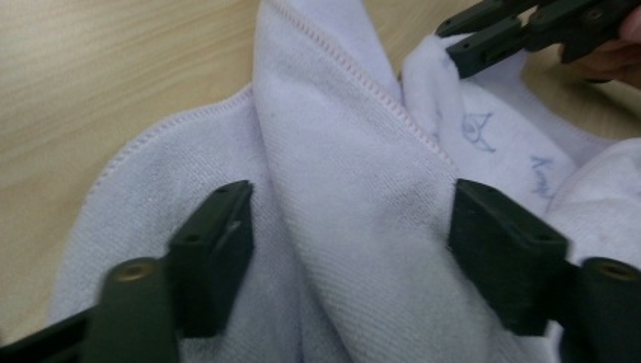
### Give me the depth of the point at (451,218).
95 mm, roughly.

### Compute the depth of the point at (82,156) in camera coordinates.
About 120 mm.

### What's the z-distance of the point at (437,238) from the camera?
It's roughly 98 mm from the lens.

### Let me know the depth of the point at (591,268).
62 mm.

### What's the distance to the point at (236,162) from the camera position?
Its depth is about 115 mm.

### Compute the depth of the point at (229,300) in camera coordinates.
I'd estimate 76 mm.

